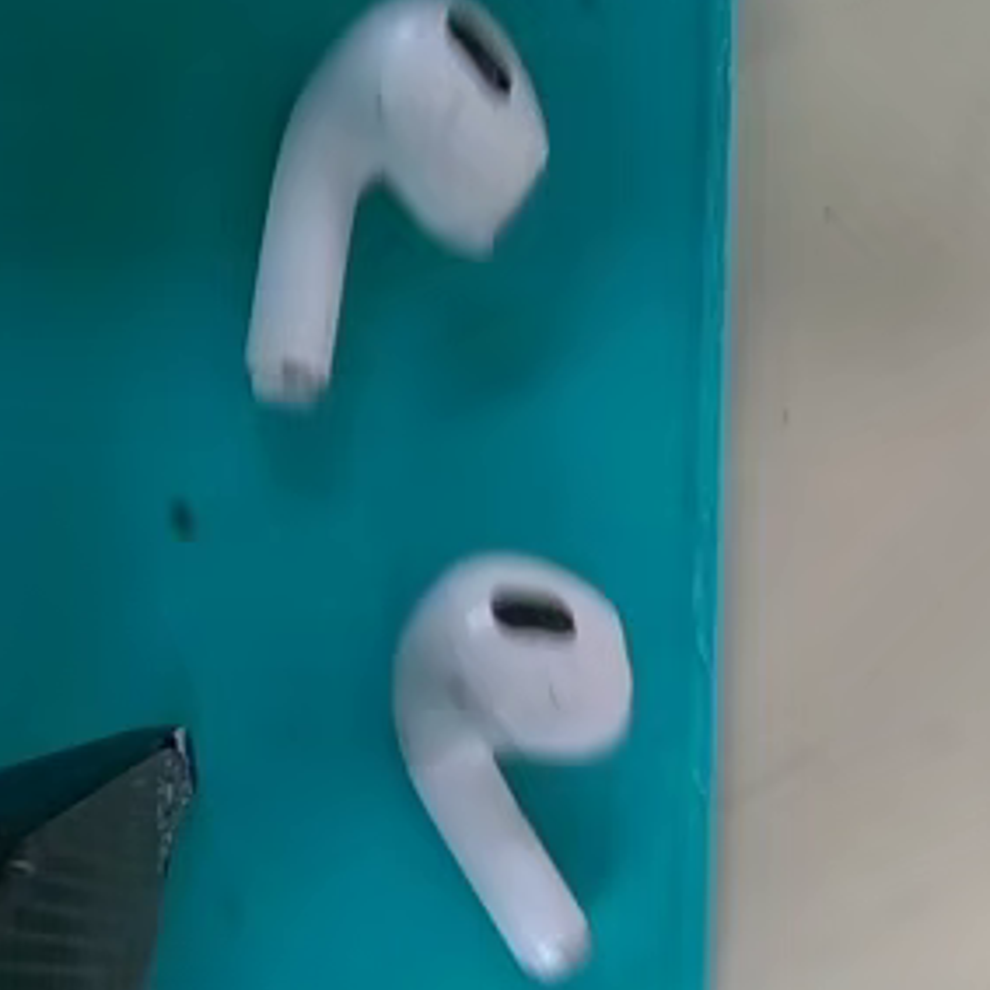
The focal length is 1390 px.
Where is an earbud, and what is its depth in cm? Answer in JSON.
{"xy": [515, 652], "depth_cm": 11.6}
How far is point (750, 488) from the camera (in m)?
0.137
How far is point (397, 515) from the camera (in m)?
0.125
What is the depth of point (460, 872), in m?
0.126
